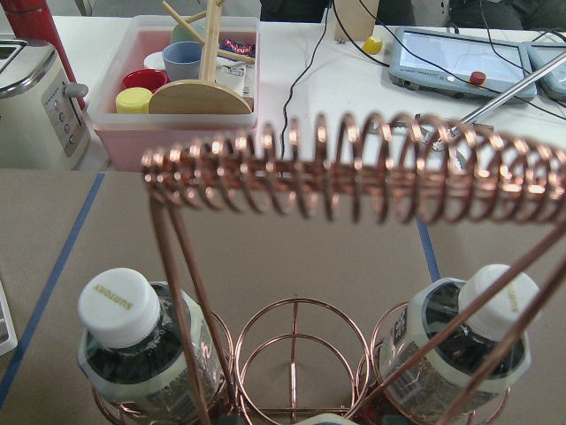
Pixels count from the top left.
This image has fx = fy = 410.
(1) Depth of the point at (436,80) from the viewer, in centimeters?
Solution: 83.9 cm
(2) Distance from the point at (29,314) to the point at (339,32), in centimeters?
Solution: 88.6 cm
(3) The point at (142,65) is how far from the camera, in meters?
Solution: 0.768 m
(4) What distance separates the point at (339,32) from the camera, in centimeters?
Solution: 99.1 cm
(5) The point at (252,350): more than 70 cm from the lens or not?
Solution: no
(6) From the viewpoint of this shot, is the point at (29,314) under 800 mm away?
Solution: yes
